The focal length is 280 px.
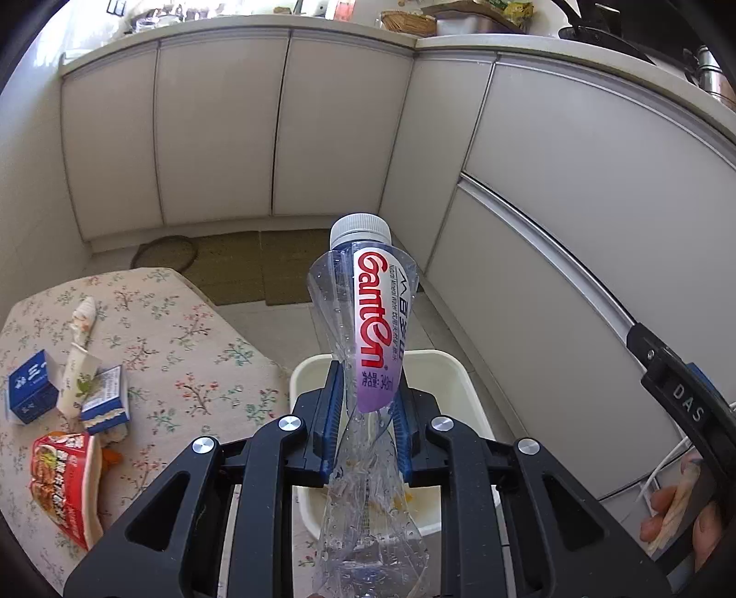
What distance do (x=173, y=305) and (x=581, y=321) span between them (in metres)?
0.631

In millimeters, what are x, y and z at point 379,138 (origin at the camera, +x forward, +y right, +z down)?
(849, 38, -549)

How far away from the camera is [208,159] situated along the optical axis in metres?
0.700

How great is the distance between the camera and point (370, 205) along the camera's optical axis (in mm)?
1033

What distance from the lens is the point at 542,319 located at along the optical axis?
446mm

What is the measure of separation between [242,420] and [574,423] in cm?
51.7

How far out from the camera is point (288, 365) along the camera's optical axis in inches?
24.21

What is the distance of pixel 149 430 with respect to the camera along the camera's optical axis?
211 millimetres

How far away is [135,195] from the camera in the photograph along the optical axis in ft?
2.154

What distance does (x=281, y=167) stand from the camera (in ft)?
2.681

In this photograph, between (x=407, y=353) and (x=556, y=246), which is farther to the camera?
(x=556, y=246)

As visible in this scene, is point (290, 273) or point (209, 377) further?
point (290, 273)

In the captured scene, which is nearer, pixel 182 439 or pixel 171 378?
pixel 182 439

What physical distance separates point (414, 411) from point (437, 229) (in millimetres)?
701

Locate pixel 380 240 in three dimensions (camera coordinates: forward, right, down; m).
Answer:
(0.126, 0.006, -0.027)

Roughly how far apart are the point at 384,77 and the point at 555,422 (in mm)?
1023

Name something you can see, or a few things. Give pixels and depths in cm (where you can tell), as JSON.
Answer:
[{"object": "red noodle cup", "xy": [64, 478]}, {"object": "floral table", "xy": [184, 350], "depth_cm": 30.0}, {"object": "white trash bin", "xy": [464, 382], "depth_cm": 34.5}, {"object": "crushed clear Ganten water bottle", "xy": [370, 331]}, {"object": "squeezed tube", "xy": [78, 368]}]

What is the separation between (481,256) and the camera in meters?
0.586
